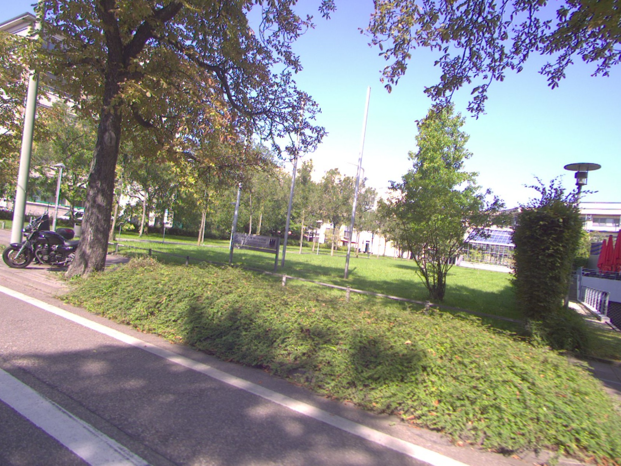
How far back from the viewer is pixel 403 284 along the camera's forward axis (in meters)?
16.8

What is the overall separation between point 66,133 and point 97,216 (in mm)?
19106

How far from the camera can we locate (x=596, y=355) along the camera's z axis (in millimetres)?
7212

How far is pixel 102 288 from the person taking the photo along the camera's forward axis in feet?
23.3

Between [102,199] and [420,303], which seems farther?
[420,303]

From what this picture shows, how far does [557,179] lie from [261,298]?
762 cm

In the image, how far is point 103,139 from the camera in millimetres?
8857

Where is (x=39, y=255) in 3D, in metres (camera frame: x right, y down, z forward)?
(-6.64, 0.54, 9.54)

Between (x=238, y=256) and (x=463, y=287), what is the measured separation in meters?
12.1

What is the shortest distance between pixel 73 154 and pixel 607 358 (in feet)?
95.6

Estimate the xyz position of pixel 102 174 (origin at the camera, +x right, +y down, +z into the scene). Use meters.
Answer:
(-4.76, -1.29, 8.93)

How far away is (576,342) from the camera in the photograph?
23.8 feet

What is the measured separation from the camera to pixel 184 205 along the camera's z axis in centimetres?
3990

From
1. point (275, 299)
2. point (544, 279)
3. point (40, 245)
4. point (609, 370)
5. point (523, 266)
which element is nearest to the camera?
point (275, 299)

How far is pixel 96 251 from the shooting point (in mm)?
8906

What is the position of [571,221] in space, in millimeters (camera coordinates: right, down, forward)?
(5566, -240, 8053)

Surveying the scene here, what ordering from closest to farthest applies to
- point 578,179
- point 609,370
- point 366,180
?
1. point 609,370
2. point 578,179
3. point 366,180

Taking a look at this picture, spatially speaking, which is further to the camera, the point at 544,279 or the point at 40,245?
the point at 40,245

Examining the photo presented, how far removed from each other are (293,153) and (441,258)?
5.59 metres

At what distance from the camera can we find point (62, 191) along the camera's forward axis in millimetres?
28947

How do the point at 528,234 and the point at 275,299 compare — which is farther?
the point at 528,234

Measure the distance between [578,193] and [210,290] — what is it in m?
8.60

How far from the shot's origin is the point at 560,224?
7988 millimetres
